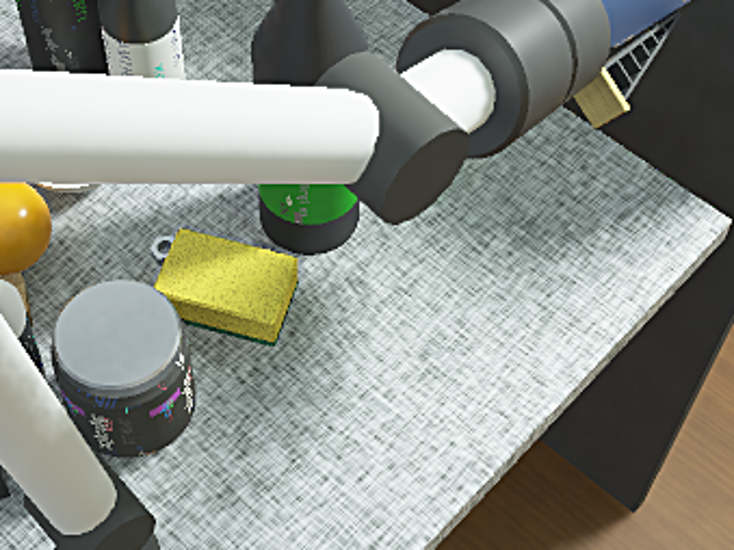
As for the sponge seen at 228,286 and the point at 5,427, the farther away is the sponge seen at 228,286.
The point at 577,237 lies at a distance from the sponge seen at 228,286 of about eleven inches.
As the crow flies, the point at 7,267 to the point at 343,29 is twelve inches.
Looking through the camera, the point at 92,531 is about thirty inches away.
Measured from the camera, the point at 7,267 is thirty-eight inches away.
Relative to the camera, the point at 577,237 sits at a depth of forty-one inches.
